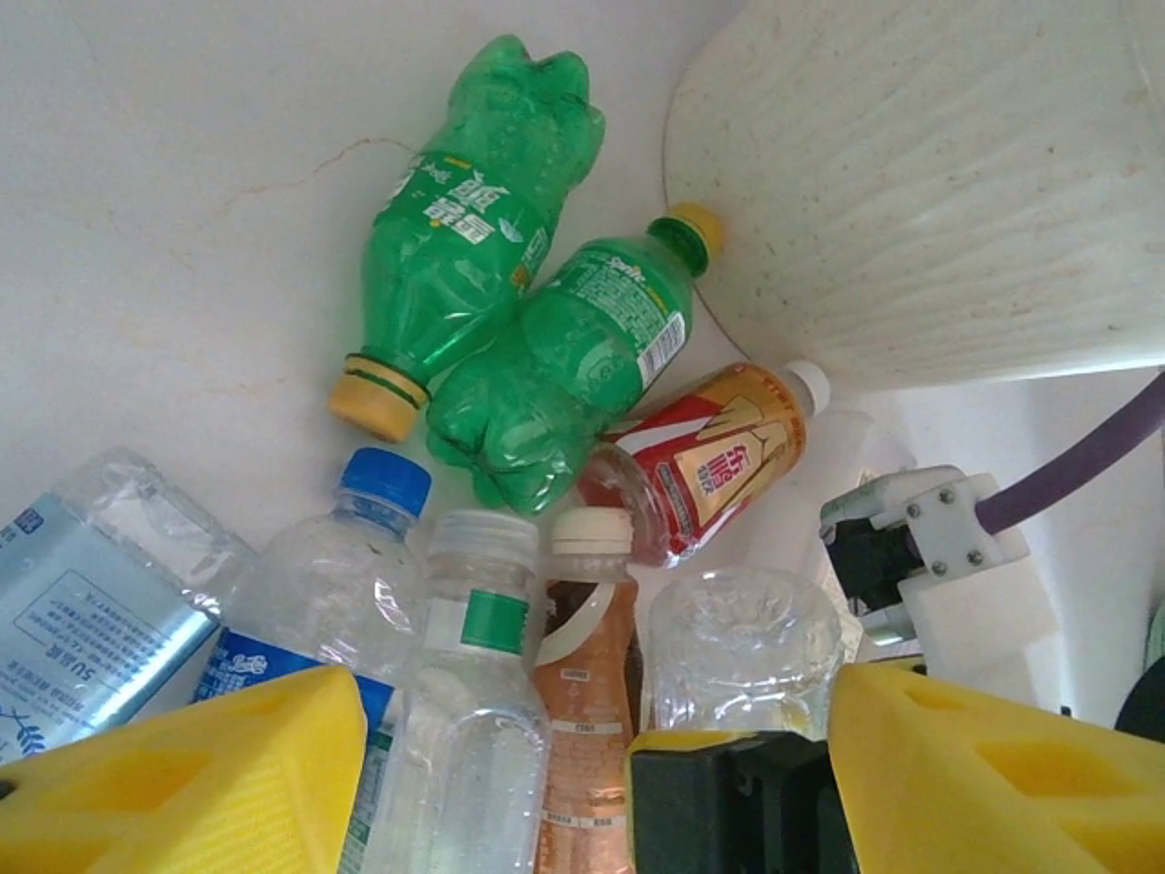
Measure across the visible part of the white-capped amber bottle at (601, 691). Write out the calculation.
Physical size ≈ 3.9 cm
Opposite edges: (539, 691), (639, 691)
Size in pixels = 639 - 539 = 100 px
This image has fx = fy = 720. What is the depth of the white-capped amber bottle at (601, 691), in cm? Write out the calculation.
Distance from the camera = focal length · physical size / size in pixels = 720 · 3.9 / 100 = 28.1 cm
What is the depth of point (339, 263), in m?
0.277
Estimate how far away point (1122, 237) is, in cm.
21.7
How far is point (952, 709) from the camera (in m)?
0.076
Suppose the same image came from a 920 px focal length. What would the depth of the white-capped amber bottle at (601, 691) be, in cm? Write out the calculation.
Distance from the camera = focal length · physical size / size in pixels = 920 · 3.9 / 100 = 35.9 cm
